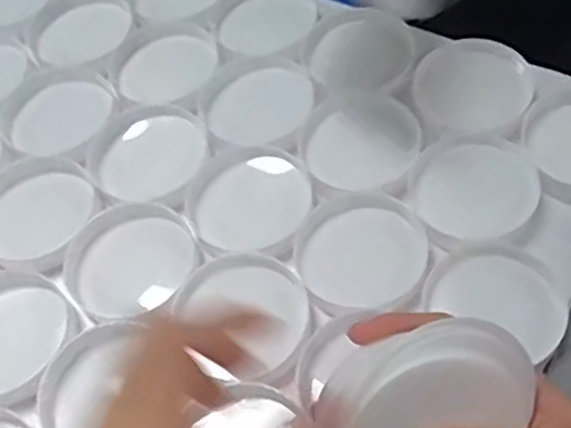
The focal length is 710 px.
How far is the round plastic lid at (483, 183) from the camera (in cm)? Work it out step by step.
Endpoints: (410, 190), (540, 190)
True span ~ 8.0 cm
Span in the image = 540 - 410 = 130 px
Depth = focal length * true span / span in the image = 710 * 8.0 / 130 = 43.7 cm
